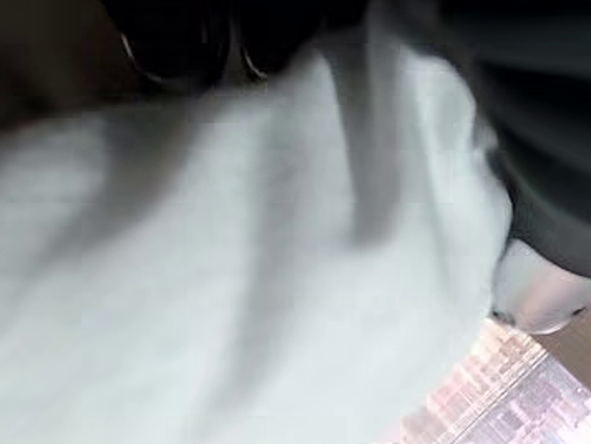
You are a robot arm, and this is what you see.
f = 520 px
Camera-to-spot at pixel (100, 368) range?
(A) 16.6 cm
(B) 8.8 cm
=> (B)
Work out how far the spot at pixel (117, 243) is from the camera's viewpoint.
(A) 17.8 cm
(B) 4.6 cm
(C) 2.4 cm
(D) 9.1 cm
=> (D)
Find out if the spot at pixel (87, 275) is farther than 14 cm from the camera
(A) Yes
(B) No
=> (B)
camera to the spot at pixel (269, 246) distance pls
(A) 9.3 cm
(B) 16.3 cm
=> (A)
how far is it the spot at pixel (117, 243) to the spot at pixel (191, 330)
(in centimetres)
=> 1.9 cm
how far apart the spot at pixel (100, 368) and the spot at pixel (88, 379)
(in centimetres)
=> 0.3 cm
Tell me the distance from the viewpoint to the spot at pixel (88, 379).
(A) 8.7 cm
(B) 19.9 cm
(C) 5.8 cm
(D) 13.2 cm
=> (A)
